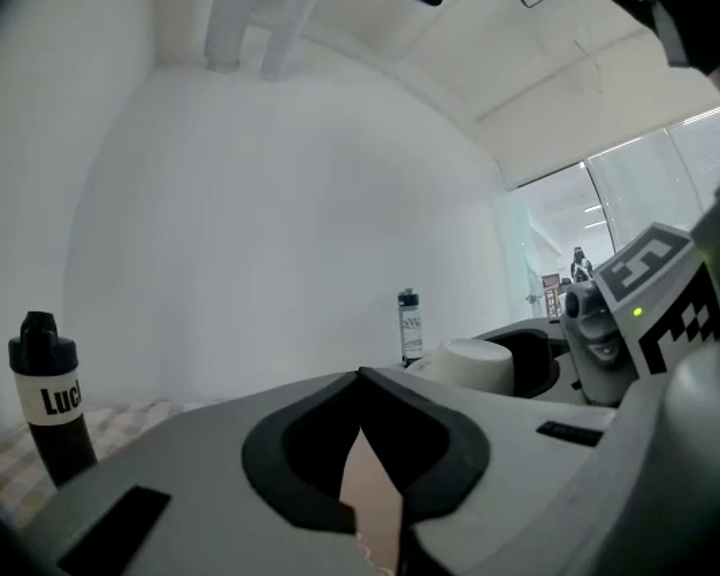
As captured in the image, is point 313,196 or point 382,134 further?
point 382,134

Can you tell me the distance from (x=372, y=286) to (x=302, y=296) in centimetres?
24.2

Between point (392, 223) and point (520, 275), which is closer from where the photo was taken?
point (392, 223)

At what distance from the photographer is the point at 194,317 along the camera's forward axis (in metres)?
0.410

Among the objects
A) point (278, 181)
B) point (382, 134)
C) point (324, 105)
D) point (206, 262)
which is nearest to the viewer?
point (206, 262)

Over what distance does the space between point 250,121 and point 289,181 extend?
278mm

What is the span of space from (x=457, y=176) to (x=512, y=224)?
3.139ft

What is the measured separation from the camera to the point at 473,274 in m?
1.064

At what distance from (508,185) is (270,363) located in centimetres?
265.0

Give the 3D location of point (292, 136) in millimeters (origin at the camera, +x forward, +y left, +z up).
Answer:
(580, 244, 532)

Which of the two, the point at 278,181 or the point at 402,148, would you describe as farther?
the point at 402,148

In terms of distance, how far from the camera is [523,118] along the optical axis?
4.828 feet

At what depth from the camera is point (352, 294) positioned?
0.643 meters

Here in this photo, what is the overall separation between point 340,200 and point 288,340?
1.578 ft

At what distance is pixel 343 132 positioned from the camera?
2.294 ft

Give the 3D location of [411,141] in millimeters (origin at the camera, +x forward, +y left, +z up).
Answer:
(942, -291, 816)

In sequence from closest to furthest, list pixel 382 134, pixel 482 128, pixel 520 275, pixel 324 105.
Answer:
pixel 324 105 → pixel 382 134 → pixel 520 275 → pixel 482 128

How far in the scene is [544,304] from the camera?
1.559 metres

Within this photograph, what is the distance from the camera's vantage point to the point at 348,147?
704 millimetres

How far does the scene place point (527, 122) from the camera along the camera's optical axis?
146.7cm

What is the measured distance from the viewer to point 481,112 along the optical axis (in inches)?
68.67

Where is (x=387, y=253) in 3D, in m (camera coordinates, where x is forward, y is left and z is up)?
(0.739, -0.103, 0.130)

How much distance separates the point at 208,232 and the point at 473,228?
1.337m
